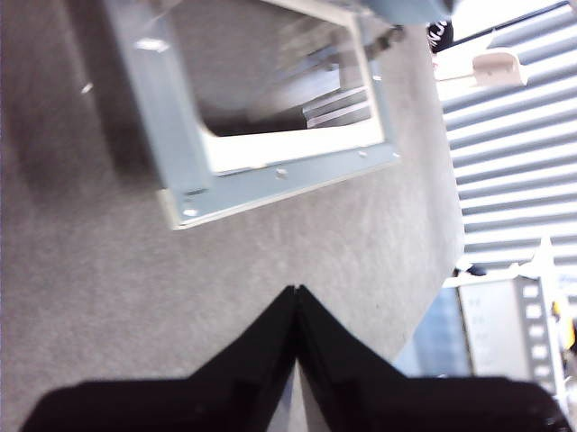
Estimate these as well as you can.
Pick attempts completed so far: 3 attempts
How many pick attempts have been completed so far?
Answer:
3 pick attempts have been completed so far.
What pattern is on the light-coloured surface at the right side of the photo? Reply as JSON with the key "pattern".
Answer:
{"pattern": "parallel ridges or stripes"}
Find which of the surface at (240, 353) and the surface at (11, 199) lies farther from the camera. Reply in plain English.
Answer:
My answer is the surface at (11, 199).
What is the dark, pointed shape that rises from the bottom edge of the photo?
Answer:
It appears to be part of the gripper that the camera is mounted on.
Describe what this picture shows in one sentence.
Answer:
A wide-angle view from a gripper camera shows a grey-and-white framed object on a brownish-grey surface, with a ridged, light-coloured surface off to the right.
Find the distance between the spot at (270, 171) and the camera. A rough figure will do. Reply in plain English.
Answer:
It's roughly 245 millimeters from the lens.
